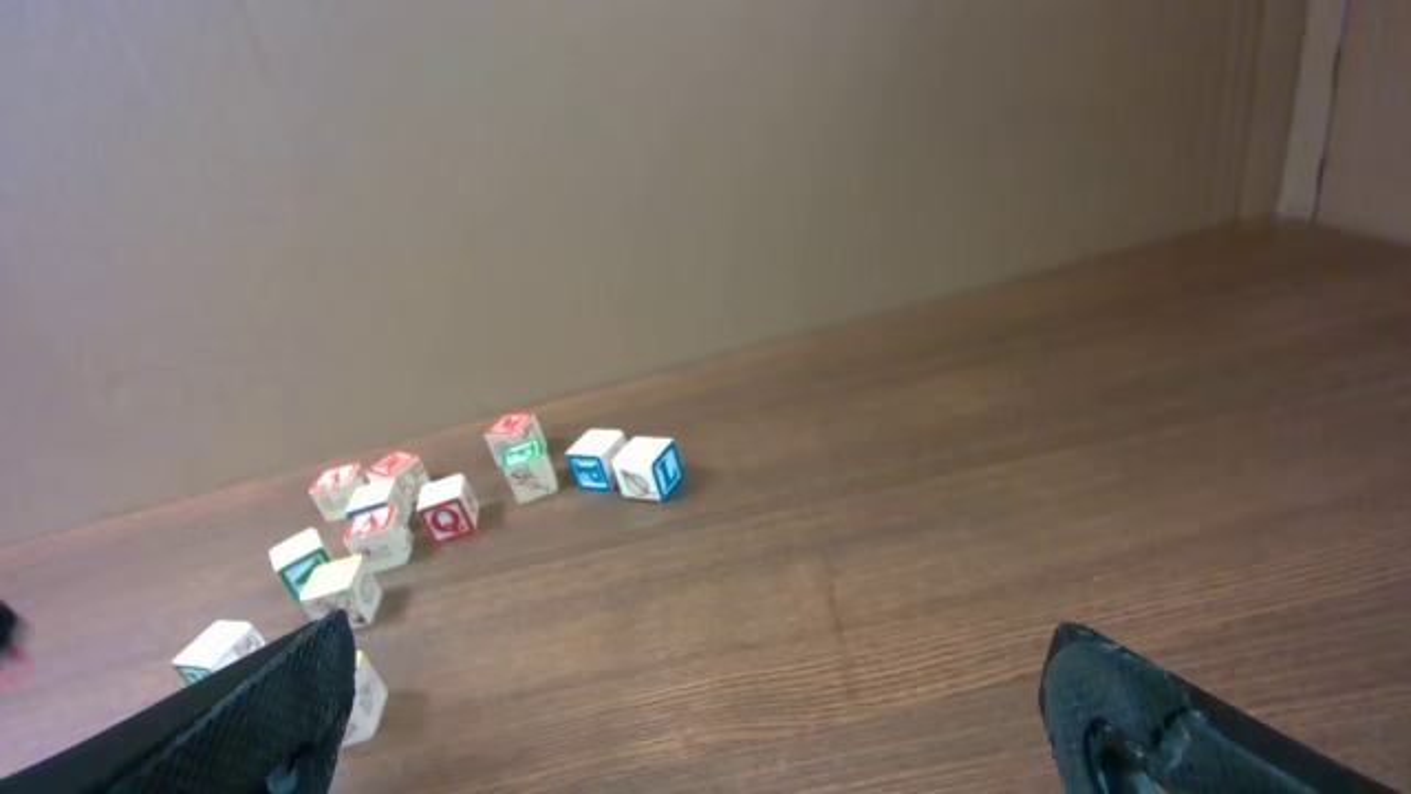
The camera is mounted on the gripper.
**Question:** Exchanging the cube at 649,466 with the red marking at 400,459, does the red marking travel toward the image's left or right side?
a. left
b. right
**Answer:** b. right

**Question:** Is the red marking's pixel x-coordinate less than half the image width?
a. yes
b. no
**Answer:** a. yes

